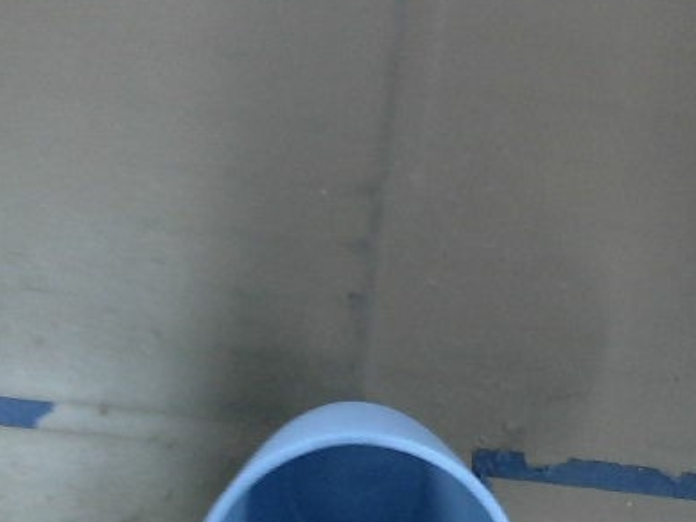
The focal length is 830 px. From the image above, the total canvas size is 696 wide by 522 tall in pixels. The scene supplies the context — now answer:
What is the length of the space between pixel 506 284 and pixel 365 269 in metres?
0.05

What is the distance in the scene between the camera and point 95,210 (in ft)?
0.95

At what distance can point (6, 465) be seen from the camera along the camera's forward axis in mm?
291

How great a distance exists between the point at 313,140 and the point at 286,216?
0.089 feet

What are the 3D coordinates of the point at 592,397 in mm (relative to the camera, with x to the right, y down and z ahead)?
(87, 48, 289)

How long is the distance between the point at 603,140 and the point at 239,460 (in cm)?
16.9

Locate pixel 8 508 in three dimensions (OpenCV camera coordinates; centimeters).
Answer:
(-12.0, 8.7, 29.2)

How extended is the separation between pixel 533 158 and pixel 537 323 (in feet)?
0.19

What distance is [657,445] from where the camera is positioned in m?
0.29

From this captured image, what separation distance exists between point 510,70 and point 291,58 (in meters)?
0.07

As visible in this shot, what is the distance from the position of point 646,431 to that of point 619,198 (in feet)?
0.27

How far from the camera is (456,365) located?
0.29 metres

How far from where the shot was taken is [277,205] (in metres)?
0.29

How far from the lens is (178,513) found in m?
0.29

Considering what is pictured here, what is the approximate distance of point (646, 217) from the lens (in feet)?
0.94

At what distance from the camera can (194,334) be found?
11.40 inches

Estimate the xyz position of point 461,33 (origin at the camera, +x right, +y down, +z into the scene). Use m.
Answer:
(0.039, -0.077, 0.286)

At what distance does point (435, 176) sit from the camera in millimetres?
288
